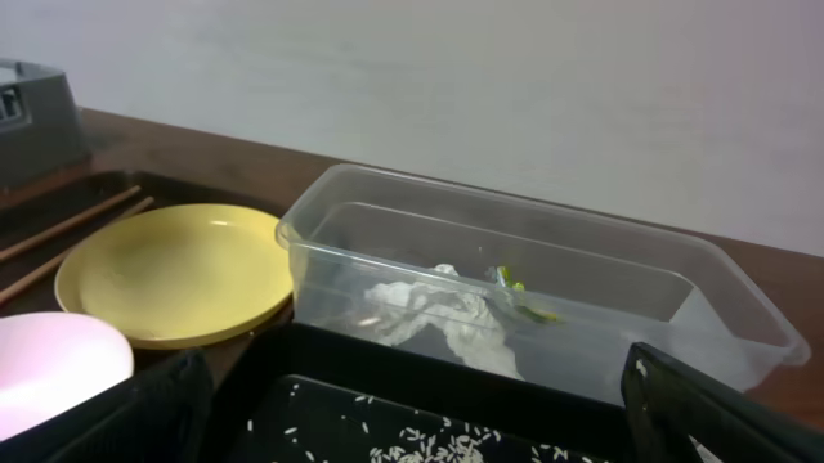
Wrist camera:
**Question:** How far forward until the jaws are level with the black tray at [304, 373] in inches?
**Answer:** 5.7

**Question:** Along the approach axis only, how far from the fingertips to the yellow plate at [178, 274] in inches?
**Answer:** 9.1

**Question:** State the lateral offset of the black tray at [304, 373] with respect to the gripper tips. (in inches) Count right as positive.
**Answer:** -2.8

**Question:** How far is the yellow plate at [178, 274] displaced sideways from the gripper fingers in inches? Count right as positive.
**Answer:** -7.7

